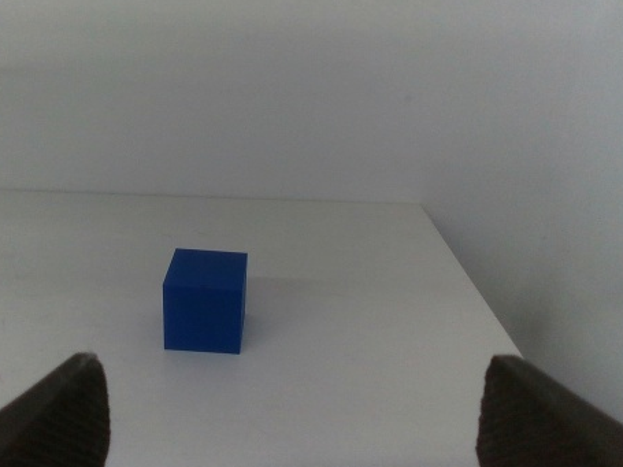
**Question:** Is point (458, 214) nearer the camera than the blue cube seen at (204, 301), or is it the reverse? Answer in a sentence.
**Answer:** It looks like the blue cube seen at (204, 301) is nearer.

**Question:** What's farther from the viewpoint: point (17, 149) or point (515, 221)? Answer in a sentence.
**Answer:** Point (515, 221), it's more distant.

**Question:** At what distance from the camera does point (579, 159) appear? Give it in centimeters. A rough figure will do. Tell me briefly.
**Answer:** 64 cm, roughly.

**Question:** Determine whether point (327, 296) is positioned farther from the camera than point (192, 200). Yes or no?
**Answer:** No

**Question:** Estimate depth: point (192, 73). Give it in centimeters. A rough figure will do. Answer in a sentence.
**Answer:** Point (192, 73) sits about 60 cm away.

